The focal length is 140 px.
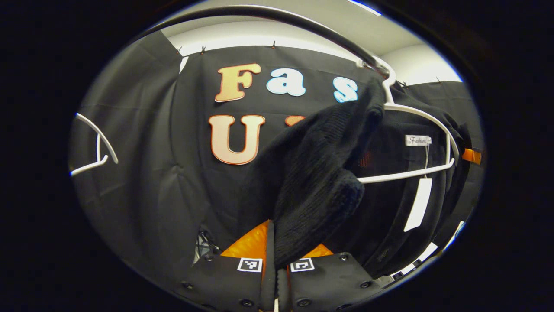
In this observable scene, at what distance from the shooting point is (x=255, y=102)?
690mm

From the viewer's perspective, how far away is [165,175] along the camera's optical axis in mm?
564

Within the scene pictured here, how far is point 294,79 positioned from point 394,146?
79.3 cm

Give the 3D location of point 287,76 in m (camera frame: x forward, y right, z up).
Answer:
(0.708, 0.069, 0.559)

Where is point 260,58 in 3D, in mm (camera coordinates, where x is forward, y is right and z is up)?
(715, -110, 773)

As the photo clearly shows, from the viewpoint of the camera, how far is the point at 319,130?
116 millimetres

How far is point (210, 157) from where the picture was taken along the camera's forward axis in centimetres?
71.4

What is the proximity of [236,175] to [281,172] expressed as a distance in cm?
63.1

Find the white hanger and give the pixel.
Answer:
(423,113)

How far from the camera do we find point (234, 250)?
0.076 meters

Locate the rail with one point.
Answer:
[303, 26]

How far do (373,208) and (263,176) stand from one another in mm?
140

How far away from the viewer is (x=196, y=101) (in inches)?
27.34

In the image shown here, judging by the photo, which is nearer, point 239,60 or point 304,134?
point 304,134

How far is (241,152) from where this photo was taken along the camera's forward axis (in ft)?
2.300

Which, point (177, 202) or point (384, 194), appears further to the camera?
point (177, 202)

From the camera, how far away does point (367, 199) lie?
5.00 inches

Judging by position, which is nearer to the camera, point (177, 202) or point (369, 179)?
point (369, 179)

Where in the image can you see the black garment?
[320, 182]

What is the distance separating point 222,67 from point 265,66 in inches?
11.62
